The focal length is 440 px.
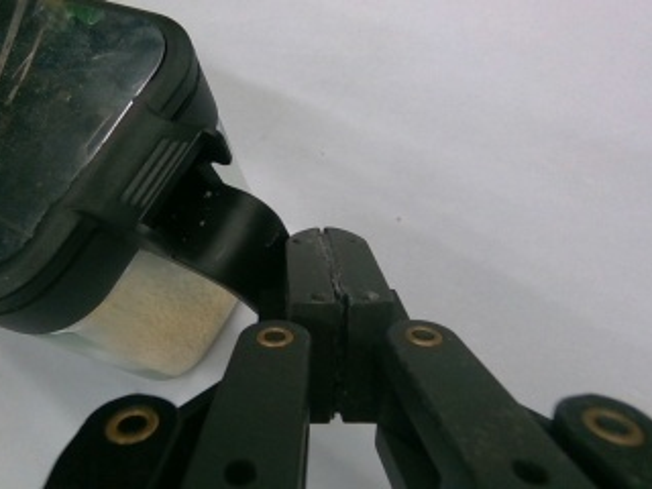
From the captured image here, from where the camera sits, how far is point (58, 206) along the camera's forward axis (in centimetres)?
7.9

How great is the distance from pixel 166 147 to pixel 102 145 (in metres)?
0.01

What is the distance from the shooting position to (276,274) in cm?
9.0

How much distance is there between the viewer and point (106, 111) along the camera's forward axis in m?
0.08

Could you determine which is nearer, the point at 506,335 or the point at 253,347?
the point at 253,347

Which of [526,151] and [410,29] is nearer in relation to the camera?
[526,151]

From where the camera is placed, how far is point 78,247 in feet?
0.26

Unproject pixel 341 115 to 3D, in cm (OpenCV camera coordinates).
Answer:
(0.6, -5.5, 18.9)

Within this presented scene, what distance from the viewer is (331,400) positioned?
0.08 m

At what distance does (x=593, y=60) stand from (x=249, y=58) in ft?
0.48

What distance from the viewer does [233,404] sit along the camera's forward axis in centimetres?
5.4

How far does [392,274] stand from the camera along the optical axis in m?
0.15

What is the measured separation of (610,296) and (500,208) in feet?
0.14

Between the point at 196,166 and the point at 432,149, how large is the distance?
0.12 meters

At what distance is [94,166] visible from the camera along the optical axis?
80 mm

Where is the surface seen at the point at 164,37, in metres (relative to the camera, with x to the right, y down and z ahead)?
(-0.033, -0.042, 0.088)

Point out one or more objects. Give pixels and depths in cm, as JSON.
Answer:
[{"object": "container", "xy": [9, 153], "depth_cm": 8.3}]

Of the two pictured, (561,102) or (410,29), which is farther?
(410,29)
